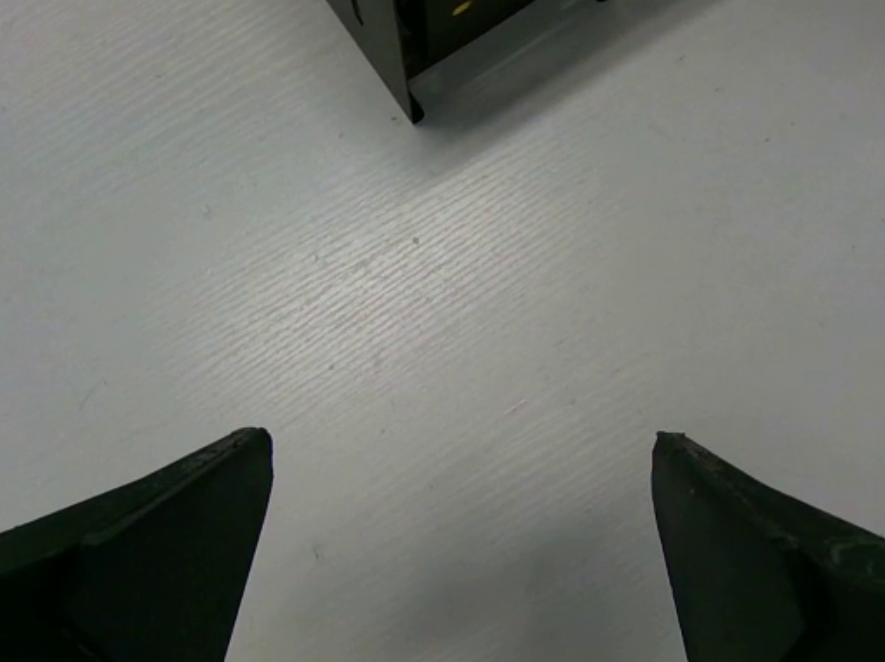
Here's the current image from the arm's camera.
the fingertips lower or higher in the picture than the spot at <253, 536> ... higher
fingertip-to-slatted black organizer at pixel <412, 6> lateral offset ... 1.9 centimeters to the left
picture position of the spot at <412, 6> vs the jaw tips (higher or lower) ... higher
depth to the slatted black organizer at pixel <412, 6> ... 22.8 centimeters
